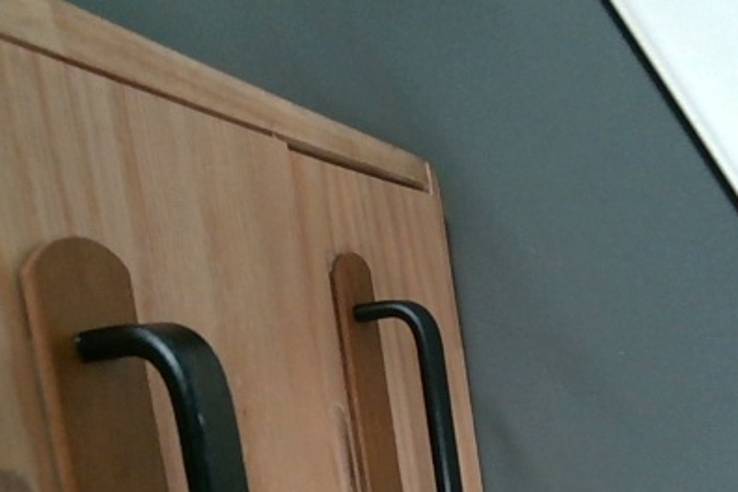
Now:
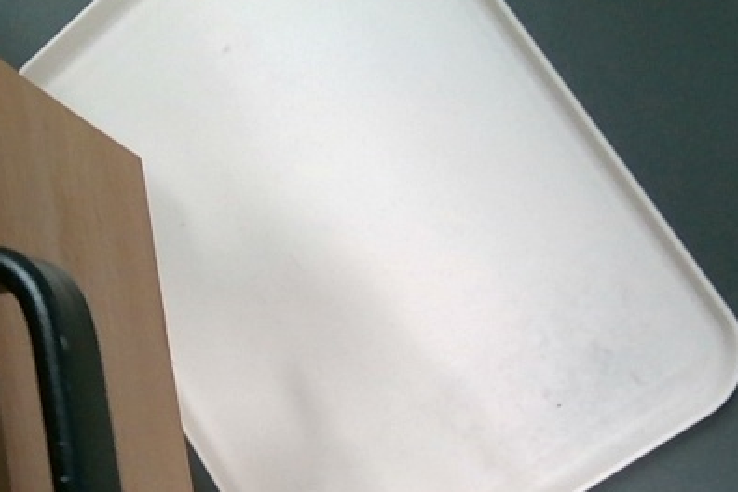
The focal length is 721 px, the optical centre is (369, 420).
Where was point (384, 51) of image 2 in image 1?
out of view
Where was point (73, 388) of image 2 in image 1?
moved
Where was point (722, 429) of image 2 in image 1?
out of view
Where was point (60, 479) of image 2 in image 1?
moved
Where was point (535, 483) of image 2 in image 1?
out of view
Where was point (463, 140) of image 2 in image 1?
out of view
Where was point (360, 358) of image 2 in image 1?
out of view
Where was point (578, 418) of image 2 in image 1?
out of view
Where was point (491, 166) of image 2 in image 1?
out of view
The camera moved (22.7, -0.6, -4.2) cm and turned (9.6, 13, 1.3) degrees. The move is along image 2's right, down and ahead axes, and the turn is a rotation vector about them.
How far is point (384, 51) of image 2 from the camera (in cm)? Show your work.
In image 1: out of view, so can't triangulate
Depth by eye ≈ 38.4 cm
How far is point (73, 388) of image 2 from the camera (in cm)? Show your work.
In image 1: it moved, so can't triangulate
Depth by eye ≈ 13.1 cm
